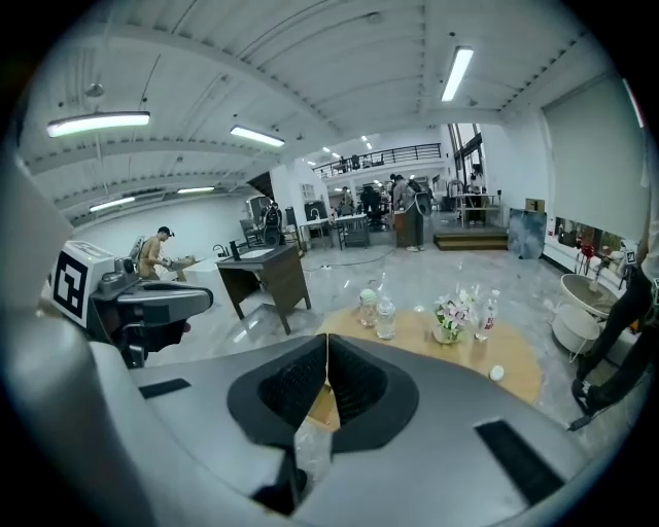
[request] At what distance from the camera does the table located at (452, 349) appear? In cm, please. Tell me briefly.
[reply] The table located at (452, 349) appears at a camera distance of 48.2 centimetres.
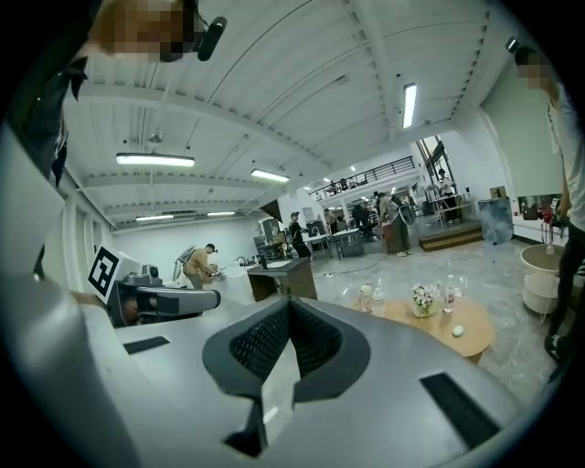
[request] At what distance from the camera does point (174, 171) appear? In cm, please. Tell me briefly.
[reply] Point (174, 171) appears at a camera distance of 220.8 centimetres.
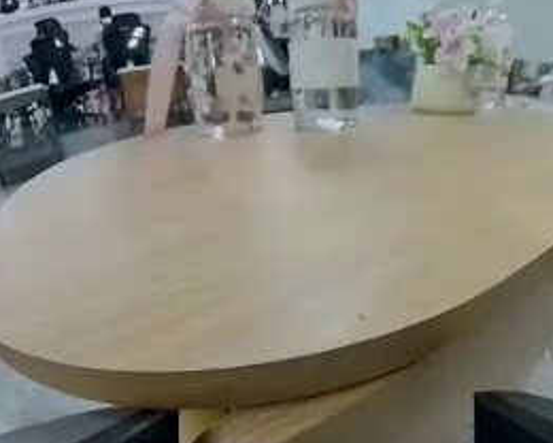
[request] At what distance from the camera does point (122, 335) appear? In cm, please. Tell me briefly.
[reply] Point (122, 335) appears at a camera distance of 8.0 centimetres.
